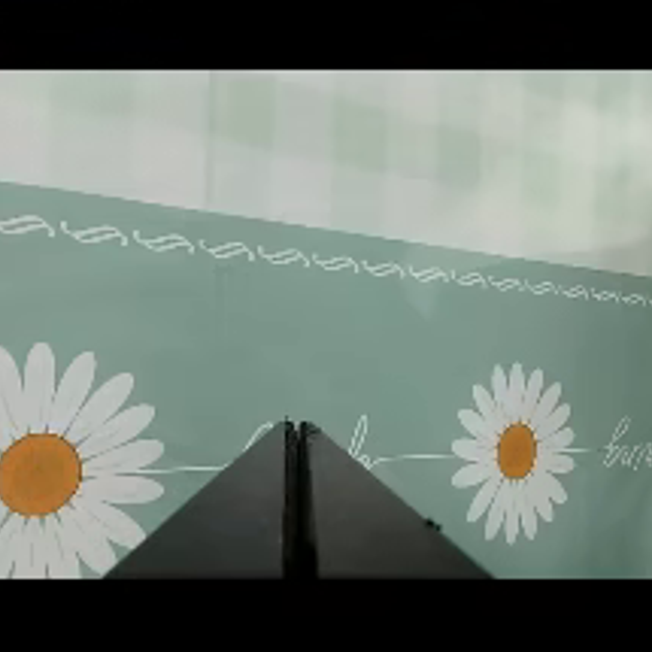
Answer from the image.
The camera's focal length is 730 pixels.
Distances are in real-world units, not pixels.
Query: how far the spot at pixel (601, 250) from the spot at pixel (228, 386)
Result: 12.7 inches
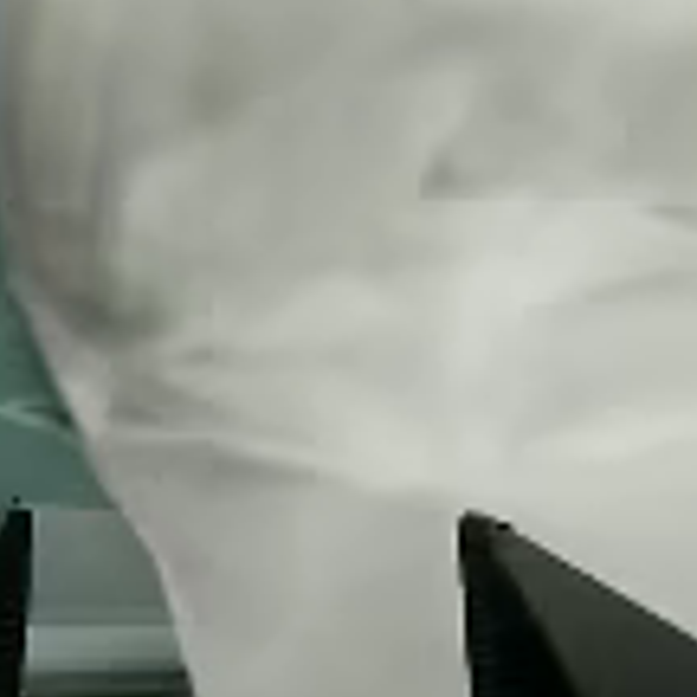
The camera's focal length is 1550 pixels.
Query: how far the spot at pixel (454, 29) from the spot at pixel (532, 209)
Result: 1.5 inches
